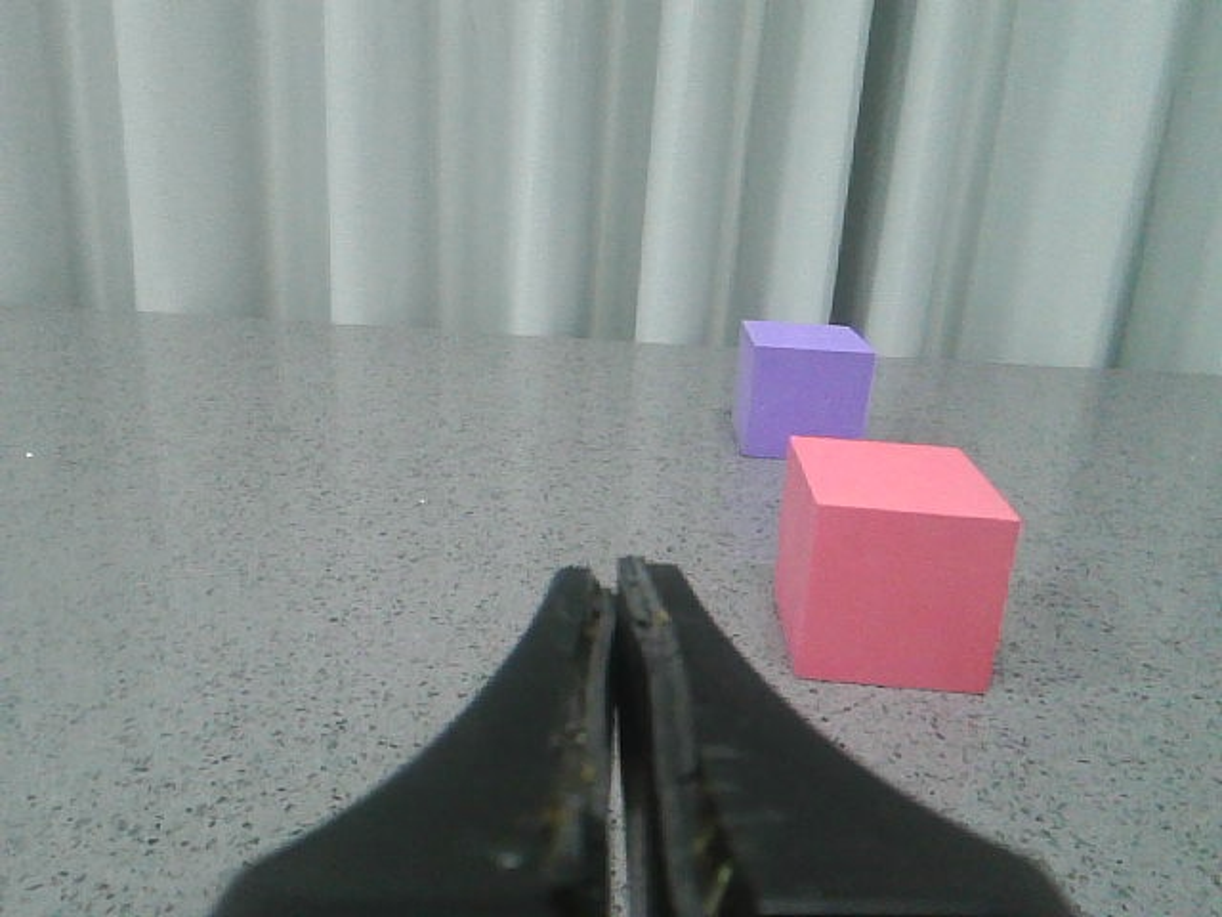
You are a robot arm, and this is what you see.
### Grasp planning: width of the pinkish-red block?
Roughly 7.6 cm.

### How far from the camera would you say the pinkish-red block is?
28.5 cm from the camera.

